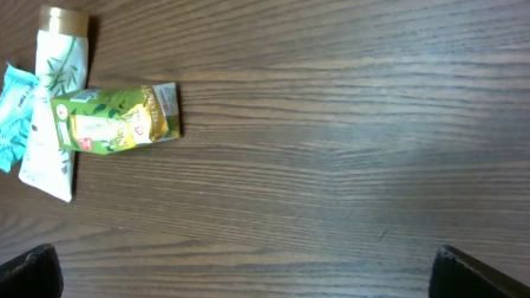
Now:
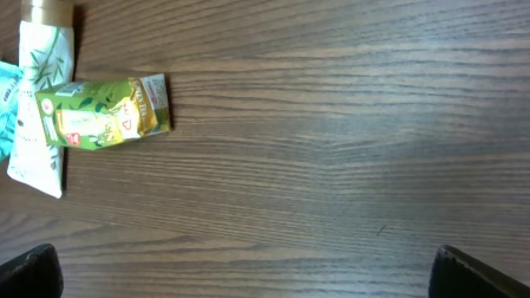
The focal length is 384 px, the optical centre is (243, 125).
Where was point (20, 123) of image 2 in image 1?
[34, 128]
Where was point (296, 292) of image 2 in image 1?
[300, 296]
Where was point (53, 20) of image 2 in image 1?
[70, 30]
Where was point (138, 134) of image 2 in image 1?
[150, 139]
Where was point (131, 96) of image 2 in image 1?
[144, 103]
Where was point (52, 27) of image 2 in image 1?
[68, 37]
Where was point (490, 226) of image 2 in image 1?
[487, 231]
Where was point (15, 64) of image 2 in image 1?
[30, 71]
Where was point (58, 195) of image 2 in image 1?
[68, 199]
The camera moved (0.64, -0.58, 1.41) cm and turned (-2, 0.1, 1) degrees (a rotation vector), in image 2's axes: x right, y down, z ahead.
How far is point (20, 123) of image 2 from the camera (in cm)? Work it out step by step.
In image 1: (34, 128)
Lens distortion: small
With the camera's turn undone = (34, 128) rotated by (2, -0.1, -1) degrees = (33, 118)
Parallax in x = 33 − 20 = 13 px
Pixels from centre = 33 − 243 = -210 px
Depth = (focal length × move right − pixels from centre × move ahead) ÷ parallax = (384 × 0.64 − (-210) × 1.41) ÷ 13 = (245.76 − (-296.1)) ÷ 13 = 541.86 ÷ 13 = 41.7 cm
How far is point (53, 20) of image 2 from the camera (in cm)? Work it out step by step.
In image 1: (70, 30)
Lens distortion: small
With the camera's turn undone = (70, 30) rotated by (2, -0.1, -1) degrees = (66, 19)
Parallax in x = 66 − 53 = 13 px
Pixels from centre = 66 − 243 = -177 px
Depth = (focal length × move right − pixels from centre × move ahead) ÷ parallax = (384 × 0.64 − (-177) × 1.41) ÷ 13 = (245.76 − (-249.57)) ÷ 13 = 495.33 ÷ 13 = 38.1 cm
